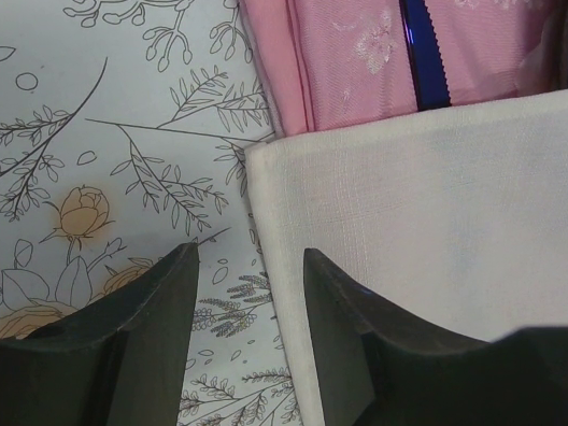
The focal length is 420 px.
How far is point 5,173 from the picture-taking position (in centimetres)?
13.3

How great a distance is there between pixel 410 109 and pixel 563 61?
0.077 meters

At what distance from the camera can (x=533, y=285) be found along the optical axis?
0.255 m

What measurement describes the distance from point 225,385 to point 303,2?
164 mm

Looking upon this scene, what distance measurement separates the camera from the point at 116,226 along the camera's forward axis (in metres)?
0.153

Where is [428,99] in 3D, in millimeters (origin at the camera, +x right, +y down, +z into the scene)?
(65, -51, 194)

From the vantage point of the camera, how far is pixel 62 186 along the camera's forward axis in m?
0.142

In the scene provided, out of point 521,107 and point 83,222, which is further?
point 521,107

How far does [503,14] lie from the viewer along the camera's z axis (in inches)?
7.88

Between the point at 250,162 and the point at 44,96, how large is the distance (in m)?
0.077

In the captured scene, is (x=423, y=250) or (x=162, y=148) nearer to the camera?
(x=162, y=148)

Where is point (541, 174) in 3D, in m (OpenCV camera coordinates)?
(0.133, -0.020, 0.227)

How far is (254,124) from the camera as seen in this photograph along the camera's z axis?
16.6 cm

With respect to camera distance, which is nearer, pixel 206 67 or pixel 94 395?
pixel 94 395

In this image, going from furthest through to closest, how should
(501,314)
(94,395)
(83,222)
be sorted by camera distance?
(501,314) > (83,222) > (94,395)

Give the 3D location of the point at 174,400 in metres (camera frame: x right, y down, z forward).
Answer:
(-0.029, 0.050, 0.111)

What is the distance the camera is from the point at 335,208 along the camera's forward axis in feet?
0.599

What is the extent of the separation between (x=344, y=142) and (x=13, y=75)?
121 millimetres

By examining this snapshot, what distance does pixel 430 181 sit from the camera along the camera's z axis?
0.652 feet

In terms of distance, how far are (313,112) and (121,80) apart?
2.88 inches

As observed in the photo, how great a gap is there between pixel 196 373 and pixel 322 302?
102mm

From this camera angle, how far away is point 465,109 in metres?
0.188

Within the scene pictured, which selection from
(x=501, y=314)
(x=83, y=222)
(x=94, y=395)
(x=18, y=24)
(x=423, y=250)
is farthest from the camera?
(x=501, y=314)
